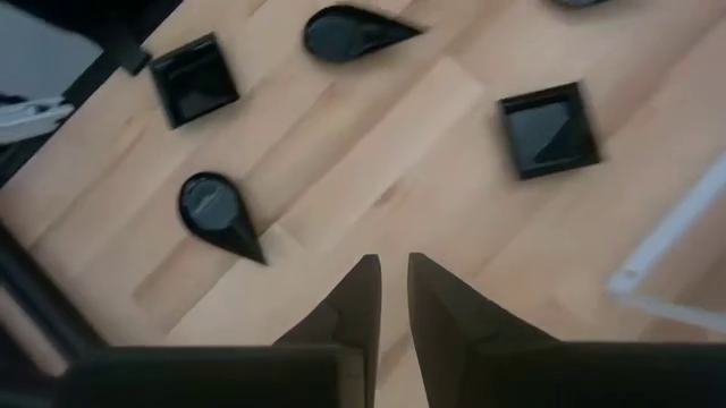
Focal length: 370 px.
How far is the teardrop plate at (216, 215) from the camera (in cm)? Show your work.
Real span ~ 4.2 cm
Edges: (193, 233), (246, 212)
Apparent span = sqrt((246 - 193)**2 + (233 - 212)**2) = 57 px
Distance from the camera = focal length * real span / apparent span = 370 * 4.2 / 57 = 27.3 cm
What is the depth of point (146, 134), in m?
0.298
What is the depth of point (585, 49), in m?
0.279
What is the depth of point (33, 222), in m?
0.297
